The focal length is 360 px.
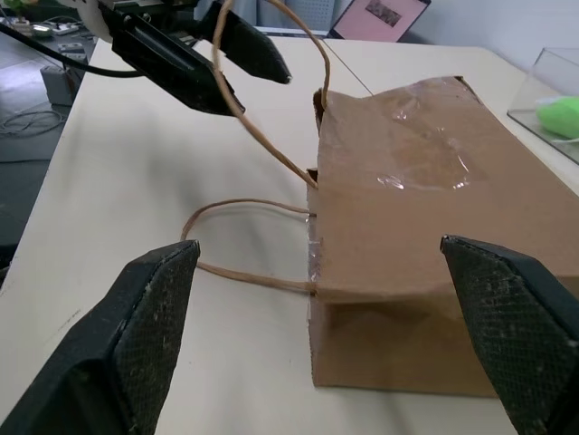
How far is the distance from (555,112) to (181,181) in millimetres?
482

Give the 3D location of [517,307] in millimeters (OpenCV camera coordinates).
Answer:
(47, 18, 70)

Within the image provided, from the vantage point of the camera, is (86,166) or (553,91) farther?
(553,91)

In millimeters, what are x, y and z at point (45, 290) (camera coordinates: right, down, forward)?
(-146, 44, 216)

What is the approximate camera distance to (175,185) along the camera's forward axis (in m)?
0.298

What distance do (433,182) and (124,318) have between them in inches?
6.30

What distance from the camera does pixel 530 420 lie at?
0.217ft

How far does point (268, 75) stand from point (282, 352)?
172 mm

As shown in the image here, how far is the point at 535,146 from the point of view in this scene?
0.420 m

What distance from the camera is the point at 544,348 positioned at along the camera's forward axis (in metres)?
0.063

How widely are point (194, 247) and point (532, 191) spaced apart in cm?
16.6

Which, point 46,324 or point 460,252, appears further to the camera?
point 46,324

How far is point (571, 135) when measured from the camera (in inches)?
17.50

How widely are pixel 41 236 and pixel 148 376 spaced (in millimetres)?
230

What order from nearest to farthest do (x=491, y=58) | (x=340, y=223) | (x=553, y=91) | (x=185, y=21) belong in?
(x=340, y=223)
(x=185, y=21)
(x=553, y=91)
(x=491, y=58)

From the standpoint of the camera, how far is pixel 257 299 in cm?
22.5

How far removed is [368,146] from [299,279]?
98 mm

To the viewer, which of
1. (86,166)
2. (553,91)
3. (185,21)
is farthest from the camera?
(553,91)

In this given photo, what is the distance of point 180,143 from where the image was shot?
0.344 m

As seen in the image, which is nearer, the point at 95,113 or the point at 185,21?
the point at 185,21

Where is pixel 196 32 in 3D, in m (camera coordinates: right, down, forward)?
(-0.057, -0.121, 0.231)

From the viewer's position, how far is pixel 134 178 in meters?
0.300

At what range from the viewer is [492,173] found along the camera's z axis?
0.184 metres
